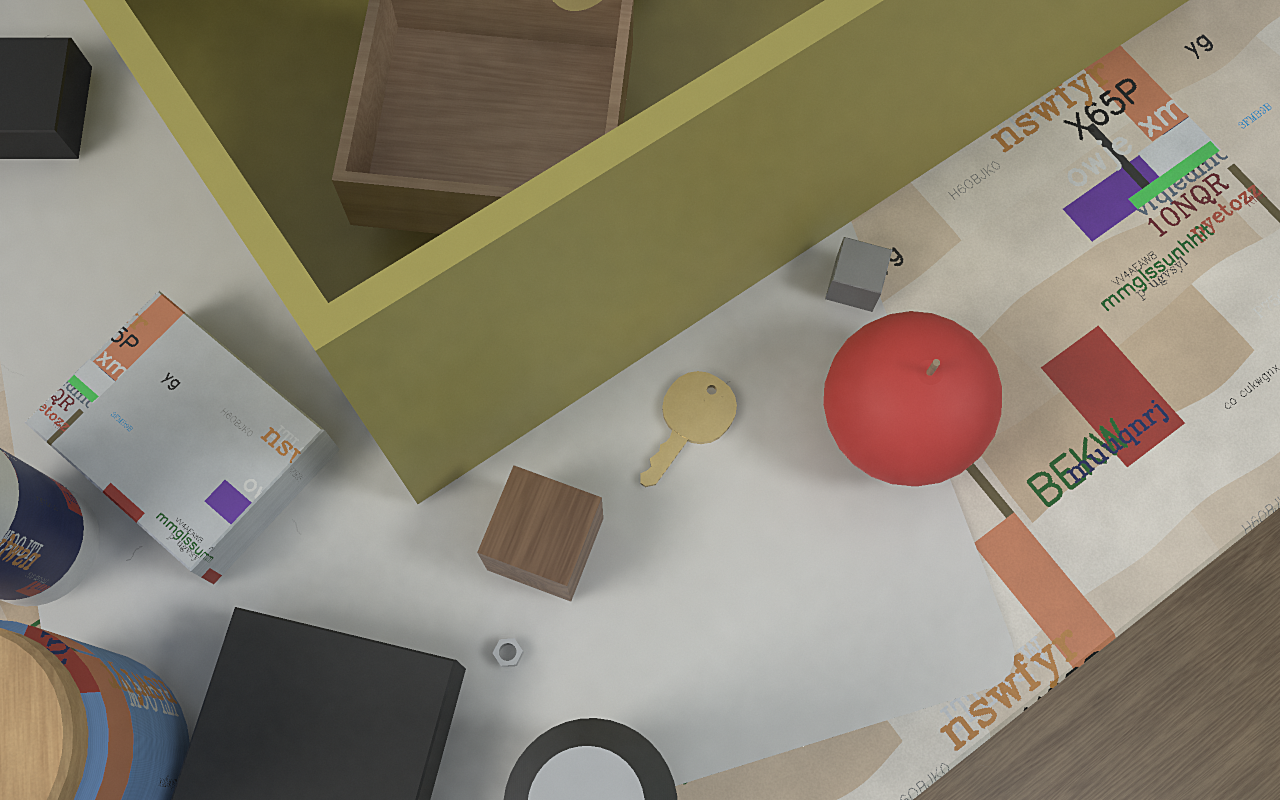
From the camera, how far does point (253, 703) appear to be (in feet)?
1.441

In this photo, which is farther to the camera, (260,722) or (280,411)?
(280,411)

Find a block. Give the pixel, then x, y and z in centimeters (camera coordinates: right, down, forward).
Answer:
(541, 533), at (-3.5, 4.7, 45.4)

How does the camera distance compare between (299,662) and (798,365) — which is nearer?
(299,662)

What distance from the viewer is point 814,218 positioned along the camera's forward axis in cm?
49.7

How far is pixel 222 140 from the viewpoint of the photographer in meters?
0.536

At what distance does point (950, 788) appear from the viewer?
4.368 ft

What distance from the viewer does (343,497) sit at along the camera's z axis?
0.492 meters

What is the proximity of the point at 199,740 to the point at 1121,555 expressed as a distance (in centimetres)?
34.3

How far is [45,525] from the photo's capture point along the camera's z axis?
17.37 inches

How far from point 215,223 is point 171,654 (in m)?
0.175

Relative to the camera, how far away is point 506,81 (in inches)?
20.29

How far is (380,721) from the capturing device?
1.437ft

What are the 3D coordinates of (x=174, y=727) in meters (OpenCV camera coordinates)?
(-0.162, 0.114, 0.445)

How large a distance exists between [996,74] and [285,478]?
0.306m

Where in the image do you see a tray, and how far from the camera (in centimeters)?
(473,103), 51.2 centimeters

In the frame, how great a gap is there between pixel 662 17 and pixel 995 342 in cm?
20.0

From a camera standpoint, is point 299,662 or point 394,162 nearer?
point 299,662

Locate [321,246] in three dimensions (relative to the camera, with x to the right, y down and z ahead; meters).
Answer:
(-0.130, -0.062, 0.522)
